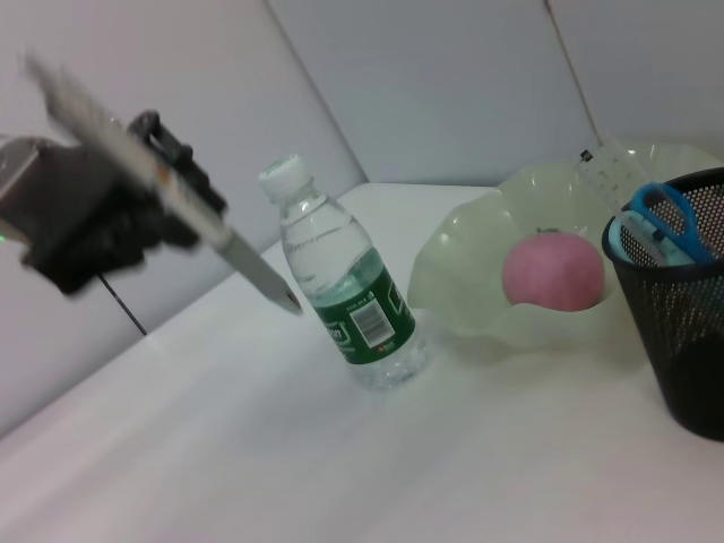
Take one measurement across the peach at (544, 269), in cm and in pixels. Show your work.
Actual size: about 6.3 cm
Edge pixels: (504, 266), (604, 275)
Size in pixels = sqrt((604 - 504)^2 + (275 - 266)^2) = 100 px
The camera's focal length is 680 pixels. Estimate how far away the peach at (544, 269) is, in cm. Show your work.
Depth = focal length * actual size / size in pixels = 680 * 6.3 / 100 = 42.8 cm
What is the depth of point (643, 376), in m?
0.388
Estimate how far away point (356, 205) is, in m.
0.883
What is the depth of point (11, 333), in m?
0.781
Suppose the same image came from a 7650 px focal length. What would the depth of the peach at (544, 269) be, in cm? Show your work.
Depth = focal length * actual size / size in pixels = 7650 * 6.3 / 100 = 481.9 cm
